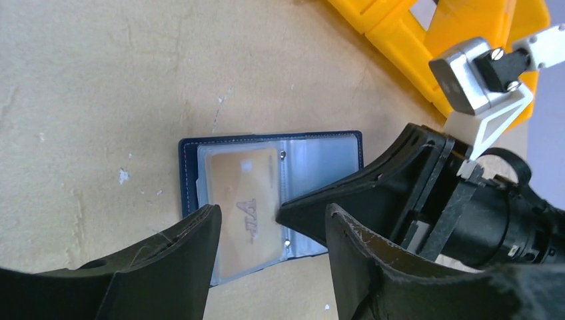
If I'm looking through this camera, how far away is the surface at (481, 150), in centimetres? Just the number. 16.7
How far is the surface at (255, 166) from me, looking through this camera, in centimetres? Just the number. 21.0
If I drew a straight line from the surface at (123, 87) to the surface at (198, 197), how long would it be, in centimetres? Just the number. 8.0
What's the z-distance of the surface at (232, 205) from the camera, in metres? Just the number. 0.202
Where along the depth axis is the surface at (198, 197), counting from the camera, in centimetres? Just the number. 18.9
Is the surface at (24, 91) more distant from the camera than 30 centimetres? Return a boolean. false
